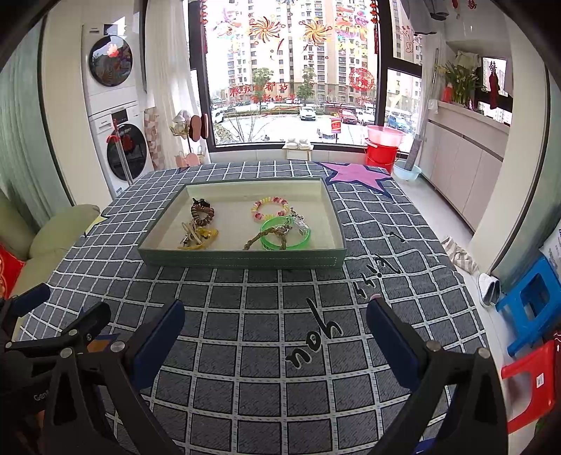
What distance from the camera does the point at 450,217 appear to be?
1.311 m

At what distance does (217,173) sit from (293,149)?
4.976ft

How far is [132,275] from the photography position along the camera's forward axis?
0.274 metres

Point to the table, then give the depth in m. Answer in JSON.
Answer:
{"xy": [245, 315], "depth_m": 0.228}

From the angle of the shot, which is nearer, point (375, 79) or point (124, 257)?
point (124, 257)

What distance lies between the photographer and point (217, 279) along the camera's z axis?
10.63 inches

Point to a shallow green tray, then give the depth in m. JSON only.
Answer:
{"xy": [241, 260], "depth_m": 0.269}

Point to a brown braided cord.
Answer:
[271, 231]

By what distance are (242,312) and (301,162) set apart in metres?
0.473

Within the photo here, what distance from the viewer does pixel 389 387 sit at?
0.150 meters

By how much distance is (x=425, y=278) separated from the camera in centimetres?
24.5

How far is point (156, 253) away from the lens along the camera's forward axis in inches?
10.64

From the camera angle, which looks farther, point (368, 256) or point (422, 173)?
point (422, 173)

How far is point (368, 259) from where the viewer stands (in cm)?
28.2

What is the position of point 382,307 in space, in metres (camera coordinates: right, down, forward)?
(0.049, 0.031, 0.086)

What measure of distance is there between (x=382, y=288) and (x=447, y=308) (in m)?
0.102

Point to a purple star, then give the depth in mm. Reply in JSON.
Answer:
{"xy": [350, 173], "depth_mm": 517}

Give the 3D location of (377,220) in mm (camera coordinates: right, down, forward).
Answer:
(186, -34, 358)

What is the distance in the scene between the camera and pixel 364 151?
6.317ft

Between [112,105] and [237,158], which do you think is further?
[237,158]

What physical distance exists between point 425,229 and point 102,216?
73.4 centimetres

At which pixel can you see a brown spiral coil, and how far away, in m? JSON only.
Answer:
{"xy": [202, 214], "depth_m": 0.369}
